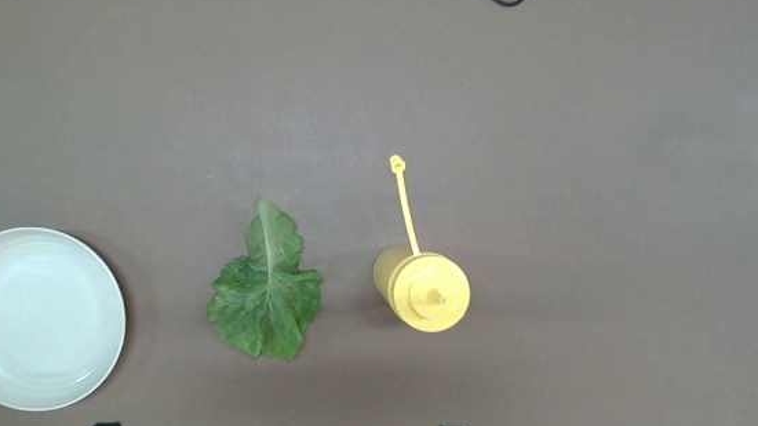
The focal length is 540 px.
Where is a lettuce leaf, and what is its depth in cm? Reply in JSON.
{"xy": [263, 306], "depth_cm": 57.3}
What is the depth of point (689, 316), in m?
0.591
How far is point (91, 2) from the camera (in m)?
0.573
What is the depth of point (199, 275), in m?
0.588
